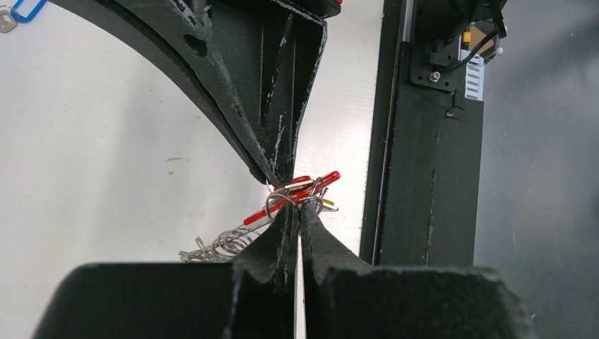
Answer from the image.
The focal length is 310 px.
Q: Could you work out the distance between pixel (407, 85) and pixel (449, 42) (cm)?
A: 9.1 cm.
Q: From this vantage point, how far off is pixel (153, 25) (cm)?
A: 10.1 cm.
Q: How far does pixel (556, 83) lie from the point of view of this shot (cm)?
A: 45.4 cm.
